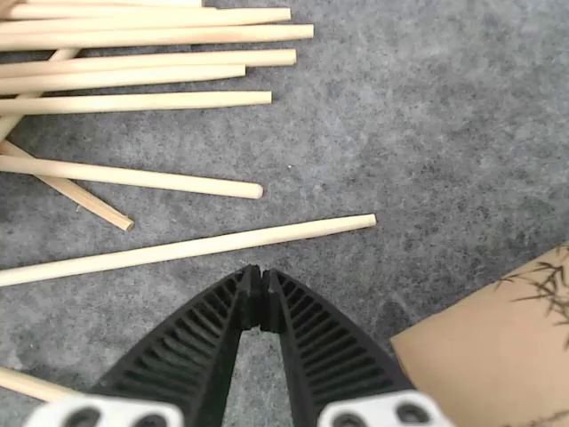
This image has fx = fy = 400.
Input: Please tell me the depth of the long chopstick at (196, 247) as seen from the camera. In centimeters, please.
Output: about 14.2 cm
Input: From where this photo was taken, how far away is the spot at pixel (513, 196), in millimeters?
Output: about 145 mm
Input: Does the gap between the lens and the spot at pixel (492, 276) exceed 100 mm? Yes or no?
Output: yes
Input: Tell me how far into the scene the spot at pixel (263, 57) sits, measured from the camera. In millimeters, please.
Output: about 153 mm
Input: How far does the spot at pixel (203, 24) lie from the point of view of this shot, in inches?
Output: about 6.0 in
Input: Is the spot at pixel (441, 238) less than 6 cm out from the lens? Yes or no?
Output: no
